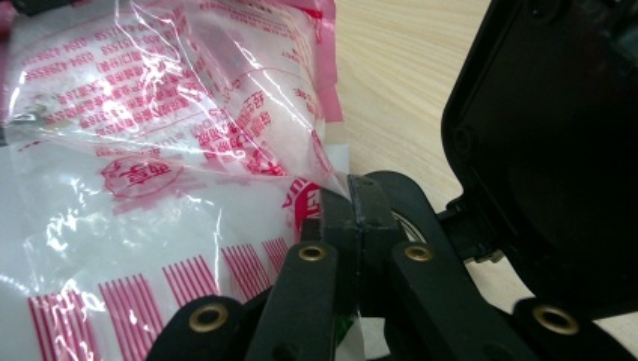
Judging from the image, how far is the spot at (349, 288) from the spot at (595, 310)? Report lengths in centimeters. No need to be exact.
approx. 5 cm
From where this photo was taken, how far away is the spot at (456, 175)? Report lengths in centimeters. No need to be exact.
approx. 12 cm
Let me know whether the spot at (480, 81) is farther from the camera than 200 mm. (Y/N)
N
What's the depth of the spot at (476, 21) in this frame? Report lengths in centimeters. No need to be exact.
approx. 28 cm
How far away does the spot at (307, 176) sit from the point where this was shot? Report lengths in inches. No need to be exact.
approx. 4 in
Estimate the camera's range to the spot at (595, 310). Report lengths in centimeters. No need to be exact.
approx. 7 cm
